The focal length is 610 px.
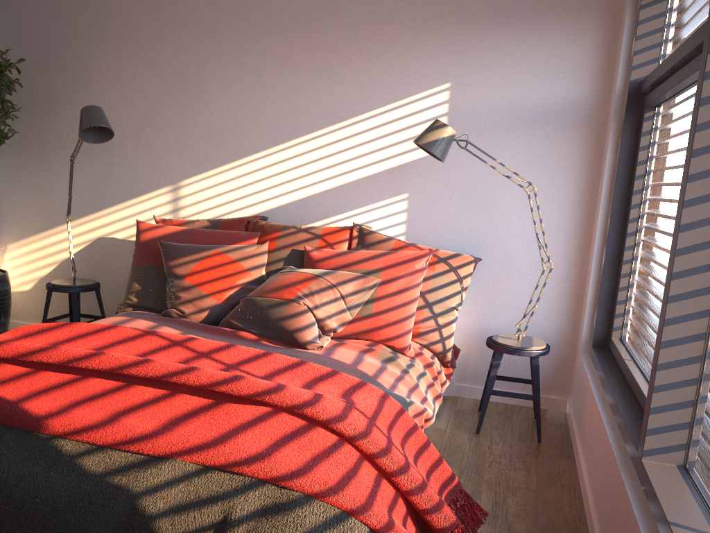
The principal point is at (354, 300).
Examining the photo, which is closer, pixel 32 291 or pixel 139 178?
pixel 139 178

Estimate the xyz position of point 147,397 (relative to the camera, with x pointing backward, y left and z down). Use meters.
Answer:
(-2.05, 0.69, 0.32)

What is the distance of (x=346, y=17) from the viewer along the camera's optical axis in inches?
143

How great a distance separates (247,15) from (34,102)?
1694 millimetres

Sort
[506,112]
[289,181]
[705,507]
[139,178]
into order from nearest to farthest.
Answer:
[705,507] → [506,112] → [289,181] → [139,178]

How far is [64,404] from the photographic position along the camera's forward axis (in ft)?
6.58

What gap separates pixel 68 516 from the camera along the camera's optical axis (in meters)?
1.77

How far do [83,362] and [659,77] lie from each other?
8.52 feet

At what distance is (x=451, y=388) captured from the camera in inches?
147

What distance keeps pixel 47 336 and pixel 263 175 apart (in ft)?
6.04

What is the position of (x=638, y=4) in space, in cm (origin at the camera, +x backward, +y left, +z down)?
(-307, -141, -148)

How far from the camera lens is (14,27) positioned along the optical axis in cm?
423

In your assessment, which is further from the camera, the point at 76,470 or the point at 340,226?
the point at 340,226

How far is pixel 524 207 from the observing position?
11.7ft

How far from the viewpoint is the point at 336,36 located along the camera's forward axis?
3.67 metres

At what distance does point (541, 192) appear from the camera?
11.5 ft

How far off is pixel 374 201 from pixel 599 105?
1.37 m

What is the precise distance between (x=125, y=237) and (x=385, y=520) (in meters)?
3.26

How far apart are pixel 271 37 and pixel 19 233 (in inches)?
93.2

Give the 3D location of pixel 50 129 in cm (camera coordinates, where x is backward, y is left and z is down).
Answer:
(-429, 213, -119)

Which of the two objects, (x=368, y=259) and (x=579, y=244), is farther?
(x=579, y=244)

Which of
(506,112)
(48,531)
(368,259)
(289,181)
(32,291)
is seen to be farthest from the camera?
(32,291)

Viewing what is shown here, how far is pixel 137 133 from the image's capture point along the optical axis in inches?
162
